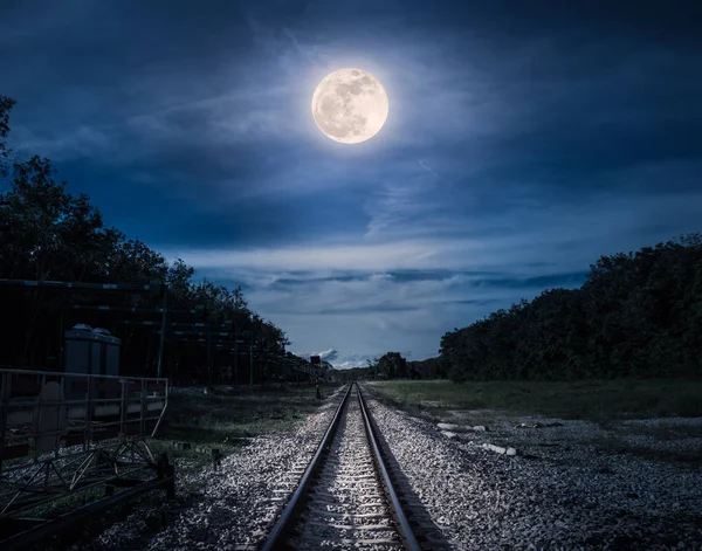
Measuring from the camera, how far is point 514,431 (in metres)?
19.3

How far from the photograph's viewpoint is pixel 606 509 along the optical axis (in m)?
7.51

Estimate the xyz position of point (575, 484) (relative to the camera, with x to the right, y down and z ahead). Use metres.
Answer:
(3.72, 3.47, 9.40)

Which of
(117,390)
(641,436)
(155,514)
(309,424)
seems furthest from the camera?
(309,424)

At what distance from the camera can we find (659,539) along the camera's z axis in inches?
245

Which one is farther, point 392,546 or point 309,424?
point 309,424

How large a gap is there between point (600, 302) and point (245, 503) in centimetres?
5142

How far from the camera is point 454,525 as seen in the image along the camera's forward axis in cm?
686

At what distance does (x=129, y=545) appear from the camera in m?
6.15

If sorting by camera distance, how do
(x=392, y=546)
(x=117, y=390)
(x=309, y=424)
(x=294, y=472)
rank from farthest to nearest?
(x=309, y=424)
(x=294, y=472)
(x=117, y=390)
(x=392, y=546)

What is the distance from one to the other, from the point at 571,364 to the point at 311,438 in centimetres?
4272

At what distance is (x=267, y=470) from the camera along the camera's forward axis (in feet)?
35.9

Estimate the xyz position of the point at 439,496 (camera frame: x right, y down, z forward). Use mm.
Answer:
(1314, 3289, 8430)

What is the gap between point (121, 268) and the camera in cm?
4459

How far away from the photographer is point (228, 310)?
69.2 m

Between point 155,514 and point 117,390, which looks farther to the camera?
point 117,390

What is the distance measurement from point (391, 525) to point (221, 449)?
813 centimetres

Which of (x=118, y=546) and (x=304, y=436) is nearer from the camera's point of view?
(x=118, y=546)

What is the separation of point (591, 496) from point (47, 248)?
27.8 m

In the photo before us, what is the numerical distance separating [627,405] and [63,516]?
1045 inches

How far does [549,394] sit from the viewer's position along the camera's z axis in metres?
40.1

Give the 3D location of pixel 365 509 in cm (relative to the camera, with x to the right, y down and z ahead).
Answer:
(20, 315, 764)

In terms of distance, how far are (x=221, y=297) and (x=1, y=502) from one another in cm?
6949
